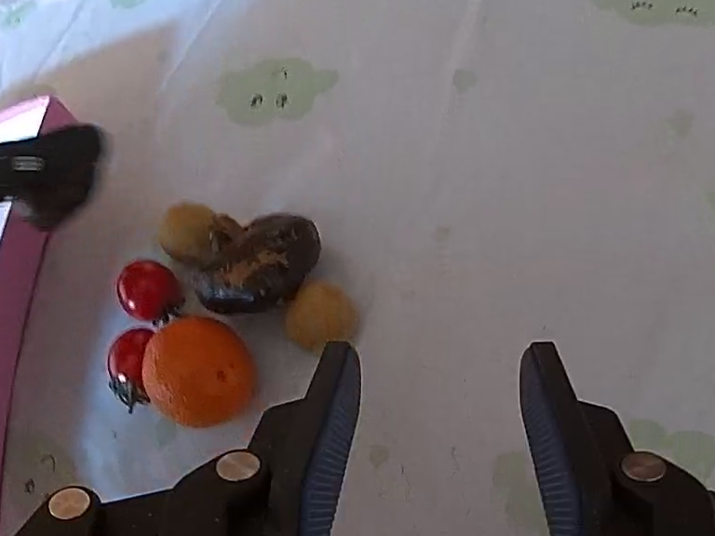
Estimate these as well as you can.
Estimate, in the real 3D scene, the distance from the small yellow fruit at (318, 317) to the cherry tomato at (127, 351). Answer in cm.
Close to 7.8 cm.

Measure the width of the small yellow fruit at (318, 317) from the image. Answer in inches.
0.9 in or so.

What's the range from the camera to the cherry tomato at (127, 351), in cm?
The cherry tomato at (127, 351) sits about 18.6 cm away.

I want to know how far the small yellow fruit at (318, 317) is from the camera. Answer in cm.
Roughly 18.4 cm.

